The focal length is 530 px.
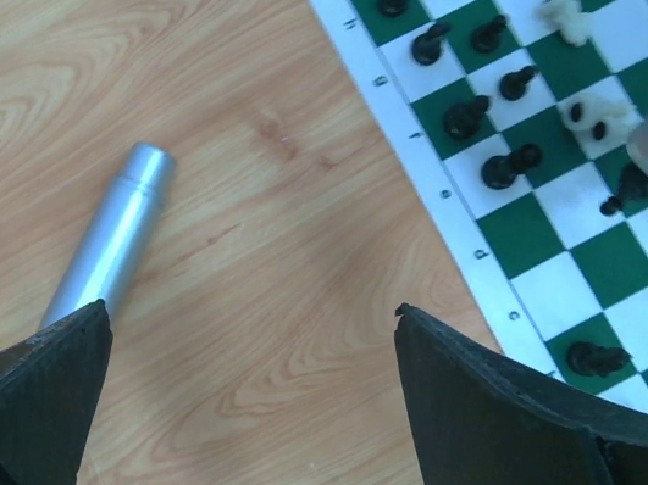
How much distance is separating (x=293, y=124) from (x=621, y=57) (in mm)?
188

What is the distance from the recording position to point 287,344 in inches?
11.08

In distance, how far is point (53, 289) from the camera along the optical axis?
0.271 m

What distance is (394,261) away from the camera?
0.961ft

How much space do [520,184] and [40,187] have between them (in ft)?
0.868

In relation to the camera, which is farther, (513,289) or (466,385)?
(513,289)

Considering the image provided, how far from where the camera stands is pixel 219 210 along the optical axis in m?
0.286

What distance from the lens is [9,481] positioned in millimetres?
81

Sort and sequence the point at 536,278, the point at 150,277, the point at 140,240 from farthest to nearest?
the point at 536,278, the point at 150,277, the point at 140,240

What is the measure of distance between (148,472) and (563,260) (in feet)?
0.817

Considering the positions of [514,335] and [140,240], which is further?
[514,335]

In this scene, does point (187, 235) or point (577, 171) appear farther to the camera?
point (577, 171)

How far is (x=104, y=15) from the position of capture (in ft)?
0.960

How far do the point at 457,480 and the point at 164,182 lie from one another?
20.6 centimetres

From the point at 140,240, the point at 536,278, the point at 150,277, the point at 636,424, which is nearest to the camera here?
the point at 636,424

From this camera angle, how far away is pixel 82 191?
0.279 meters

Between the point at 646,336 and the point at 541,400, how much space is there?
9.96 inches

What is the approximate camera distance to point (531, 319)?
296mm

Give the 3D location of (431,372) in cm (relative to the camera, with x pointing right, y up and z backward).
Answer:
(2.4, -3.0, -12.5)

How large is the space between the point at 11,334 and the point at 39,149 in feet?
0.341

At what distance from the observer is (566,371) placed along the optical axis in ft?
0.964

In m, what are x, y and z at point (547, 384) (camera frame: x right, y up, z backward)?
(0.039, -0.025, -0.098)

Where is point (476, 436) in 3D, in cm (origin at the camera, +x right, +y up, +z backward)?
(2.8, -3.6, -10.1)
